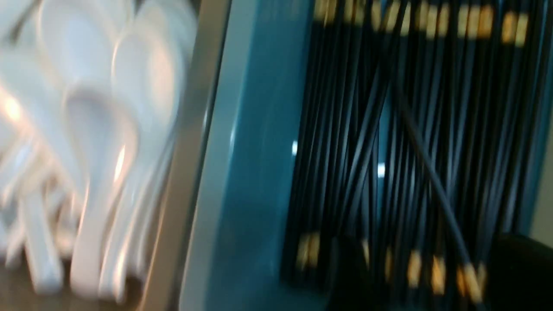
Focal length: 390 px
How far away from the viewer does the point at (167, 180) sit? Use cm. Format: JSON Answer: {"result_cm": 19.5}
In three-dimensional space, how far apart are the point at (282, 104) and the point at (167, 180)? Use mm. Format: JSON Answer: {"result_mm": 90}
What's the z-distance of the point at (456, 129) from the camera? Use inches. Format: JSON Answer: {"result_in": 10.0}
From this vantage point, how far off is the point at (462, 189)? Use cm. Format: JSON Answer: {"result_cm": 24.9}
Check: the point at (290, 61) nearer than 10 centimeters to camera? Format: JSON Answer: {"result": false}
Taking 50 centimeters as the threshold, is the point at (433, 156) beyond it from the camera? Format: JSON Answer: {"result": false}
